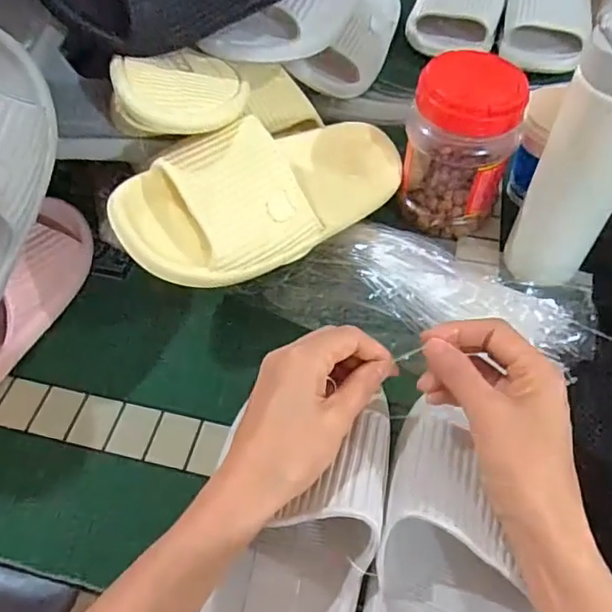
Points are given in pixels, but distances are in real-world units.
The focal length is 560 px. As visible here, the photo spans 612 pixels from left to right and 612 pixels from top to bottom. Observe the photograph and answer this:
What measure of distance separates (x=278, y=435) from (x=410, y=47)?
0.597 meters

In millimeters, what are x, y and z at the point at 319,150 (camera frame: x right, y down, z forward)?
(12, -136, 489)

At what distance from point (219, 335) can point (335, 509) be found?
195mm

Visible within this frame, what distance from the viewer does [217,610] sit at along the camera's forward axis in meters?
0.325

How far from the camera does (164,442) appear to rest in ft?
1.343

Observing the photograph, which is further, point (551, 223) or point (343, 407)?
point (551, 223)

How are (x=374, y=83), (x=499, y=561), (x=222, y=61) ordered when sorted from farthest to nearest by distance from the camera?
(x=374, y=83)
(x=222, y=61)
(x=499, y=561)

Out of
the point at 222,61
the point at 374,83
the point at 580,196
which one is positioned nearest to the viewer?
the point at 580,196

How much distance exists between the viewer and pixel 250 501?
295mm

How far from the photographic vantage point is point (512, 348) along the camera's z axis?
1.062 ft

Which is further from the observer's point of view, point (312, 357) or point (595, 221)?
point (595, 221)

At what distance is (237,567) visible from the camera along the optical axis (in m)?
0.336

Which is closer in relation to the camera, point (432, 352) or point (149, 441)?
point (432, 352)

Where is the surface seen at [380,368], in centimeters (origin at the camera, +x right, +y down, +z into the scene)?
(4.7, 4.0, 35.4)

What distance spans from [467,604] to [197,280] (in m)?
0.276

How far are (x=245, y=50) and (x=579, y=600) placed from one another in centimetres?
48.3

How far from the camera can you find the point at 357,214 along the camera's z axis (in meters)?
0.509

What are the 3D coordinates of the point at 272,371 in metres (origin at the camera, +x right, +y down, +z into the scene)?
(-0.020, 0.038, 0.327)

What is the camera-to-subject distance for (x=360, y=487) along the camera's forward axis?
318 millimetres

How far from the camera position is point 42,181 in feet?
1.336

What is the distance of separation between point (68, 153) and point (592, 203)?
0.414 meters

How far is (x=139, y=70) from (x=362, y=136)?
20.3 cm

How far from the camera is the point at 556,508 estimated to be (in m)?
0.284
